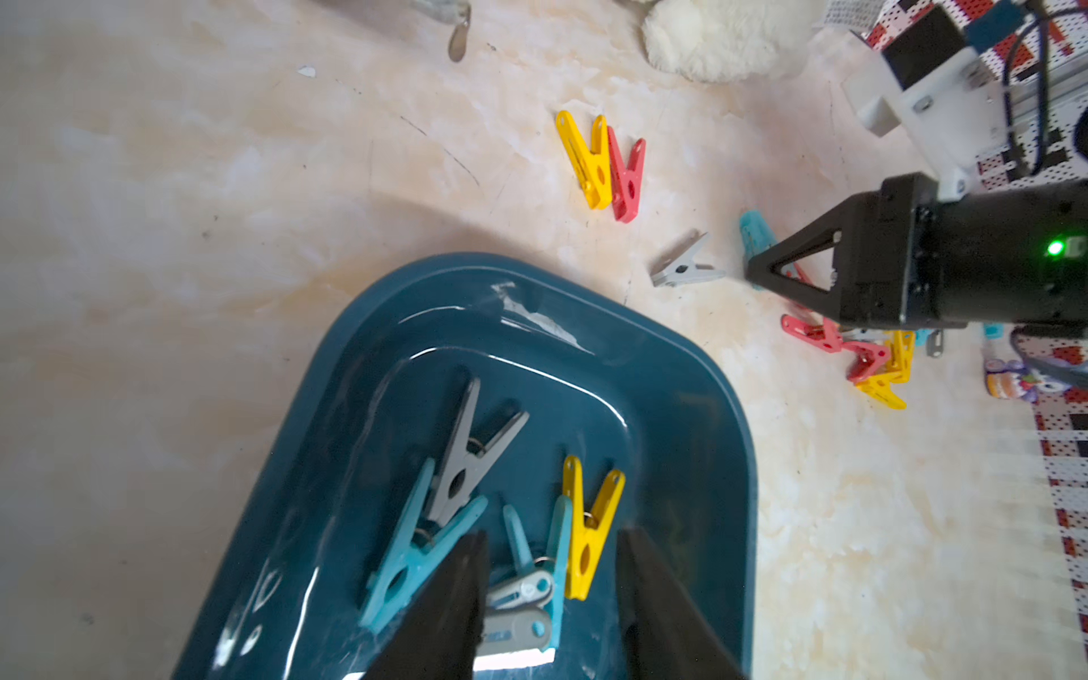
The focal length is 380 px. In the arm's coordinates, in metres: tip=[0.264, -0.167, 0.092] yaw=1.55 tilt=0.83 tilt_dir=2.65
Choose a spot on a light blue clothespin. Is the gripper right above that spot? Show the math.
Light blue clothespin: at (409, 562)
Where the gripper would land: (473, 508)
Error right in the image ≈ -0.025 m
Error up in the image ≈ -0.016 m
Image right, in the arm's axes = (cos(yaw), sin(yaw)) = (cos(1.55), sin(1.55)) = (0.021, 1.000)
Image up, in the arm's axes = (-sin(yaw), cos(yaw)) = (-1.000, 0.021)
Move = error right · image right + error up · image up = -0.025 · (0.021, 1.000) + (-0.016) · (-1.000, 0.021) = (0.015, -0.025) m
Target = tip + move = (0.264, -0.167) + (0.015, -0.025) = (0.279, -0.192) m
Distance to move = √(0.015² + (-0.025)²) = 0.029 m
Lined up (within 0.02 m)? 0.029 ≥ 0.02, so no
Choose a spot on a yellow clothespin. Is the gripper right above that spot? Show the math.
Yellow clothespin: at (591, 527)
Where the gripper would land: (473, 508)
Error right in the image ≈ 0.055 m
Error up in the image ≈ -0.012 m
Image right, in the arm's axes = (cos(yaw), sin(yaw)) = (cos(1.55), sin(1.55)) = (0.021, 1.000)
Image up, in the arm's axes = (-sin(yaw), cos(yaw)) = (-1.000, 0.021)
Move = error right · image right + error up · image up = 0.055 · (0.021, 1.000) + (-0.012) · (-1.000, 0.021) = (0.013, 0.055) m
Target = tip + move = (0.264, -0.167) + (0.013, 0.055) = (0.277, -0.112) m
Distance to move = √(0.013² + 0.055²) = 0.057 m
Lined up (within 0.02 m)? 0.057 ≥ 0.02, so no
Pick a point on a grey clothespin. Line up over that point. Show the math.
Grey clothespin: at (681, 272)
Where the gripper would land: (473, 508)
Error right in the image ≈ 0.126 m
Error up in the image ≈ 0.120 m
Image right, in the arm's axes = (cos(yaw), sin(yaw)) = (cos(1.55), sin(1.55)) = (0.021, 1.000)
Image up, in the arm's axes = (-sin(yaw), cos(yaw)) = (-1.000, 0.021)
Move = error right · image right + error up · image up = 0.126 · (0.021, 1.000) + 0.120 · (-1.000, 0.021) = (-0.117, 0.129) m
Target = tip + move = (0.264, -0.167) + (-0.117, 0.129) = (0.147, -0.038) m
Distance to move = √((-0.117)² + 0.129²) = 0.174 m
Lined up before moving (within 0.02 m)? 0.174 ≥ 0.02, so no
